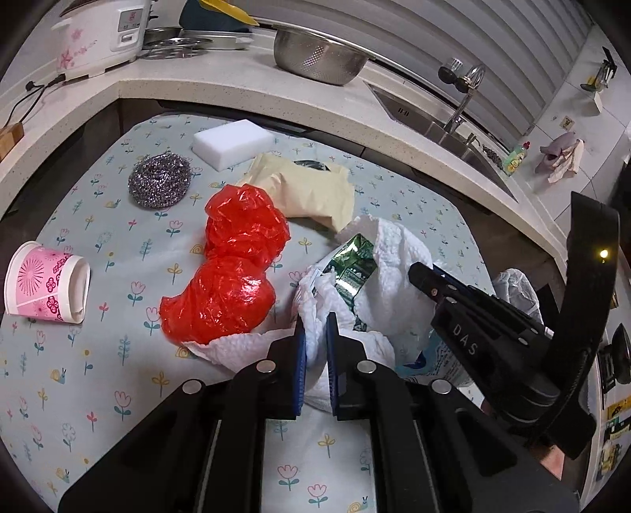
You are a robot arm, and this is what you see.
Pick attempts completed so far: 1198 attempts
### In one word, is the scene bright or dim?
Bright

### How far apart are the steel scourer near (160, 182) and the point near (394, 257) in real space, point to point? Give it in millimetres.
240

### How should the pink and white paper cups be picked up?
Gently, without crushing the sides.

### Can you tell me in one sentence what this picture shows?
A black gripper reaches toward a white cloth on a kitchen table that also holds a red plastic bag, a scourer, a sponge block and paper cups.

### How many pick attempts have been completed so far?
1198 attempts

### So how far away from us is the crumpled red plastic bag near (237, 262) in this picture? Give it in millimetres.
157

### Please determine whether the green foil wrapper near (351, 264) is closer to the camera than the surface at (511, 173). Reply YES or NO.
YES

